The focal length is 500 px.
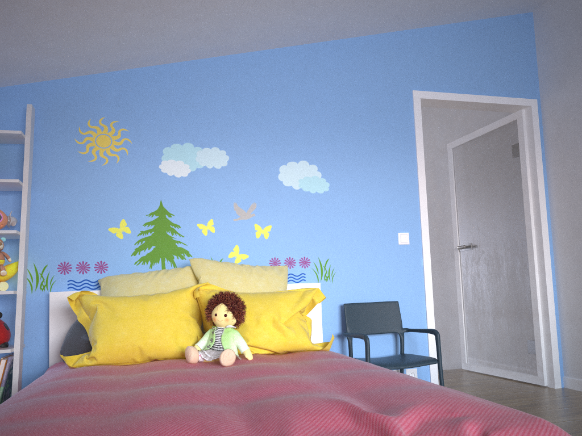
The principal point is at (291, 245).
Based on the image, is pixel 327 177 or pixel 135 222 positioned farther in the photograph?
pixel 327 177

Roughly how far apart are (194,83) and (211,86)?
105mm

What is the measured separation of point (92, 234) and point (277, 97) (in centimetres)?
142

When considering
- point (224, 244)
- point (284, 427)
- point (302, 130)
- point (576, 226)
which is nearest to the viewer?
point (284, 427)

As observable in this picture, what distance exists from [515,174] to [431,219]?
1473 millimetres

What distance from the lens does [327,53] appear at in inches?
133

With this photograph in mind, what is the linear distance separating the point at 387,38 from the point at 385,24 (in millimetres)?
148

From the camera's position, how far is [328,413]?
1.22 meters

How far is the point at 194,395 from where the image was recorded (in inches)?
58.0

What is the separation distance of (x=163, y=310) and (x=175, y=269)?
0.50 m

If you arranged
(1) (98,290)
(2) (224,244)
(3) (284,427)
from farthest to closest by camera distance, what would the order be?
(2) (224,244)
(1) (98,290)
(3) (284,427)

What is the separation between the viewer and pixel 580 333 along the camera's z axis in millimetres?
3468

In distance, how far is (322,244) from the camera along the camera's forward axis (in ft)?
10.6

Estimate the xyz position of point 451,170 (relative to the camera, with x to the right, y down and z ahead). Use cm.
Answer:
(148, -69, 463)

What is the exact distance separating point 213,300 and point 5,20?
1562mm

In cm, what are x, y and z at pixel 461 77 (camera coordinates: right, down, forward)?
(123, -122, 364)

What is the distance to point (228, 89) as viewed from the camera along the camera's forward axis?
3.18 m

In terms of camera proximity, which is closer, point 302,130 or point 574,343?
point 302,130

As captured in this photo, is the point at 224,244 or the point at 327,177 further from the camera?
the point at 327,177

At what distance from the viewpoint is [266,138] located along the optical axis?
10.5ft

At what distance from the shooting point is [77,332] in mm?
2476

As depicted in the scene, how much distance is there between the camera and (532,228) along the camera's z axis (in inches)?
147

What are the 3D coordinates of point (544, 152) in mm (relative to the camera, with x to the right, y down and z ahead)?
(1897, -694, 3762)
